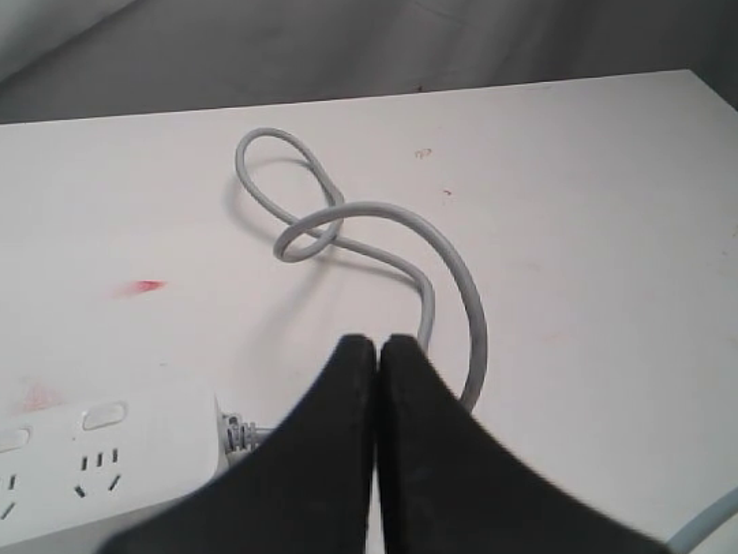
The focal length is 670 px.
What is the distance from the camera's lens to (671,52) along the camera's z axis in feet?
3.157

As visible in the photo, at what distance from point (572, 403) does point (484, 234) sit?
0.154 metres

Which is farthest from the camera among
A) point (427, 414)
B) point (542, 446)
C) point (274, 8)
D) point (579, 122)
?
point (274, 8)

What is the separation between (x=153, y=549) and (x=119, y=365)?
1.181ft

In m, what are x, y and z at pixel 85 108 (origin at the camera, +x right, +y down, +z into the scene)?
(-0.416, -0.248, 0.978)

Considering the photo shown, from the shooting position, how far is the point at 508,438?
0.334 meters

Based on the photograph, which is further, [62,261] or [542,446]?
[62,261]

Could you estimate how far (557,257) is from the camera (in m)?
0.442

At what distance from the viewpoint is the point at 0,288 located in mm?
456

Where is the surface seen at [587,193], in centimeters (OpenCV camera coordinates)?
(16.3, -6.3, 50.0)

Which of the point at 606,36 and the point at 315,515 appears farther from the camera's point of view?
the point at 606,36

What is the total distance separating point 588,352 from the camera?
1.227 ft

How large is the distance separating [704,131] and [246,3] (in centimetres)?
61.3

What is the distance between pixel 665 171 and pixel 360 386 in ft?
1.605

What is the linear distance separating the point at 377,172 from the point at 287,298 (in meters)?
0.166

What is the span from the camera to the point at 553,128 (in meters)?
0.587

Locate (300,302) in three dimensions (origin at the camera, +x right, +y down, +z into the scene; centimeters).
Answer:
(-4.3, 1.6, 42.5)

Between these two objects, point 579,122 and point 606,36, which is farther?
point 606,36

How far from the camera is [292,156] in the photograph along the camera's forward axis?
0.578 metres

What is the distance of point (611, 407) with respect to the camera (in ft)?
1.132

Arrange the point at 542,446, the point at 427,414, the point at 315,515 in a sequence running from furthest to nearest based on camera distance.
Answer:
the point at 542,446, the point at 427,414, the point at 315,515

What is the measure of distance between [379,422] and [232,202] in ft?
1.445

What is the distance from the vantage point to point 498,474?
7.4cm
